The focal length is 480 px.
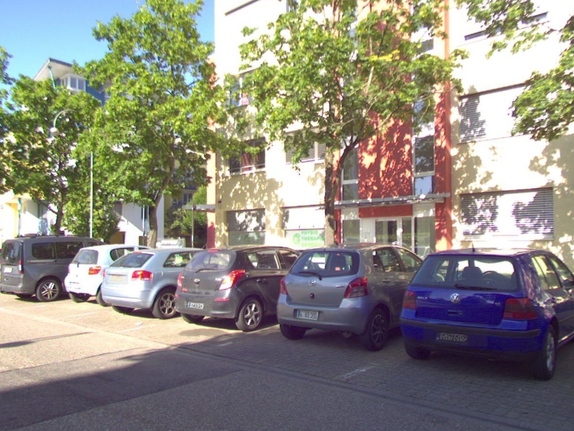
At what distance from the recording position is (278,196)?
22.7m

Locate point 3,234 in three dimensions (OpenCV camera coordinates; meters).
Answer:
(-32.02, 2.14, 54.39)

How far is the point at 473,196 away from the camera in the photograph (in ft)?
55.7

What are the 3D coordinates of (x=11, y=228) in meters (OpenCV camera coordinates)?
(-31.46, 1.50, 54.92)

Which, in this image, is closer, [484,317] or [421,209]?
[484,317]

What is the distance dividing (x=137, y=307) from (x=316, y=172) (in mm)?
12950

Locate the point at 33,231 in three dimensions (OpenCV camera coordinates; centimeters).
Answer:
(-2762, 170, 5255)

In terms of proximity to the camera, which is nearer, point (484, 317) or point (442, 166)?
point (484, 317)

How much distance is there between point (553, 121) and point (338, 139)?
16.6 ft

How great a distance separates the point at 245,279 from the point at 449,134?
1165cm

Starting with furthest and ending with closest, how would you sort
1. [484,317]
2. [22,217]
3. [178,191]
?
[22,217] > [178,191] > [484,317]

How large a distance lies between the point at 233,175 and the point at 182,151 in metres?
3.92

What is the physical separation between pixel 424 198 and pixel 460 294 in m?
12.4

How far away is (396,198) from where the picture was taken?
18.2m

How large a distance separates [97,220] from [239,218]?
2457cm

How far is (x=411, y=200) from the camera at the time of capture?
17786 millimetres

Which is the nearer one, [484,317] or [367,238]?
[484,317]

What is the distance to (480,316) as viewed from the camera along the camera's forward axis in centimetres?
526

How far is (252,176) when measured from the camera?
23.8 metres

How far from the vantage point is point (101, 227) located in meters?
45.1

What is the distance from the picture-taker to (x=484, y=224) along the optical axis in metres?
16.7

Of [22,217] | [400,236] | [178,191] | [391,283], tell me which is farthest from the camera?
[22,217]

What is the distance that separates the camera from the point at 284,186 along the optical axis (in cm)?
2245
